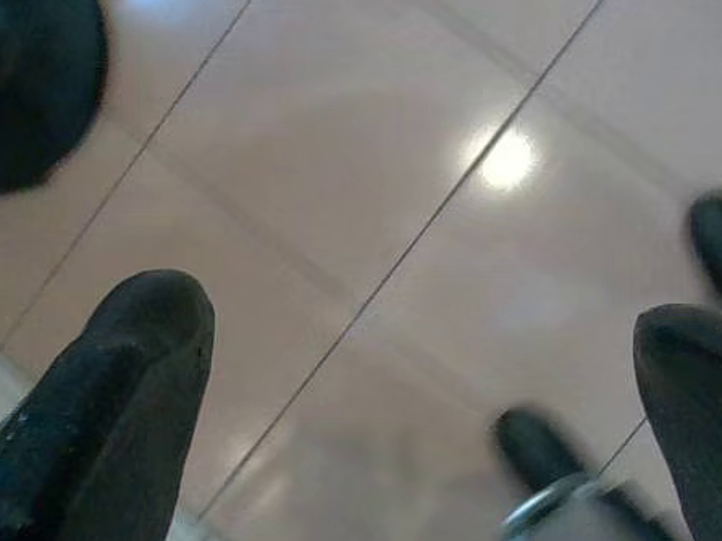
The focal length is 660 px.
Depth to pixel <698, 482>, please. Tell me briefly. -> In this image, the depth of pixel <698, 482> is roughly 84 mm.
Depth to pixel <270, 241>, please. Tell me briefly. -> In this image, the depth of pixel <270, 241> is roughly 686 mm.
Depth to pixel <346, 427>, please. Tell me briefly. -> In this image, the depth of pixel <346, 427> is roughly 672 mm.
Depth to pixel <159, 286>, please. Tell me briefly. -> In this image, the depth of pixel <159, 286> is roughly 91 mm.
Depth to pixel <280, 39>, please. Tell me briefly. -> In this image, the depth of pixel <280, 39> is roughly 681 mm.
